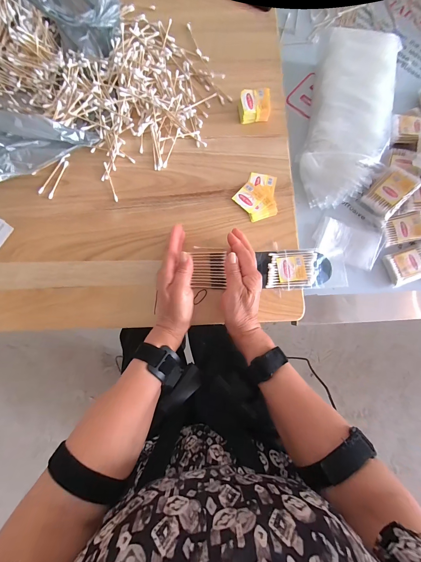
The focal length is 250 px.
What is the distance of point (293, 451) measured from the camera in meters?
0.266

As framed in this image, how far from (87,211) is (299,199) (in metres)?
0.380

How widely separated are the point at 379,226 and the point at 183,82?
0.434 meters

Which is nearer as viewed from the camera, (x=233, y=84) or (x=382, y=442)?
(x=233, y=84)

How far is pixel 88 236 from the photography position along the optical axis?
411 millimetres

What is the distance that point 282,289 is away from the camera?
1.302ft

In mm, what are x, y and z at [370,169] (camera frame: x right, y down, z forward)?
(278, -194, 434)

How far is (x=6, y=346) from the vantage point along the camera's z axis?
2.643 feet

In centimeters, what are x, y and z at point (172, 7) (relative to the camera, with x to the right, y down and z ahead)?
(-7.4, -52.6, 47.9)

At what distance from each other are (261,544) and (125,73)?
59.6 centimetres

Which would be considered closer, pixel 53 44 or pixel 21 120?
pixel 21 120

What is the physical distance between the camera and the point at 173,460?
30.4 centimetres

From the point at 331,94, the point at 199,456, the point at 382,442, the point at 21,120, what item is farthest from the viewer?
the point at 382,442

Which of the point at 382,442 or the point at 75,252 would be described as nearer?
the point at 75,252

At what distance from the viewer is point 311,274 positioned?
397 mm

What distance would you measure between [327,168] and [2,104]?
58.7 centimetres

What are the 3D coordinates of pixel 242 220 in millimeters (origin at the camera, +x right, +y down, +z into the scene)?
(53, -100, 414)

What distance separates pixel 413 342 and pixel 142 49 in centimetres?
116.9

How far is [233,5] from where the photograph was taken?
0.487 meters

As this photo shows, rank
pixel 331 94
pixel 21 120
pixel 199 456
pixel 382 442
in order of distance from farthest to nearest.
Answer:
pixel 382 442 > pixel 331 94 > pixel 21 120 > pixel 199 456

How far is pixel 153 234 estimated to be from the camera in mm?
412

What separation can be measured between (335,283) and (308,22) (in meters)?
0.556

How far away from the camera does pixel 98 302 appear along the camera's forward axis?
0.398 meters
